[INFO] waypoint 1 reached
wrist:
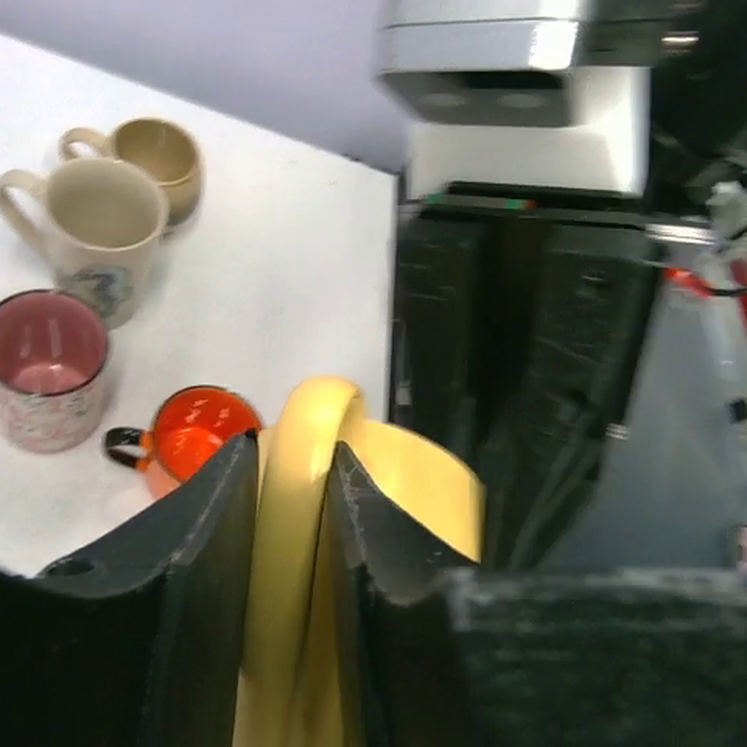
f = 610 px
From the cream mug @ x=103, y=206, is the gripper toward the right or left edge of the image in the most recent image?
Right.
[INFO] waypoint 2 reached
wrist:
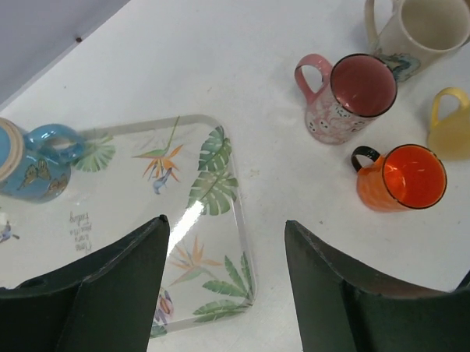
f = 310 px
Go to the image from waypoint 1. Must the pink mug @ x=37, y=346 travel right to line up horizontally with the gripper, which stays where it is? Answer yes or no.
Yes.
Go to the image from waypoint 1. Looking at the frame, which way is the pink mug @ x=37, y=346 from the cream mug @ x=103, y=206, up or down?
Down.
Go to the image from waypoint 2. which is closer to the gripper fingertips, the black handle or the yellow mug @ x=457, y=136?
The black handle.
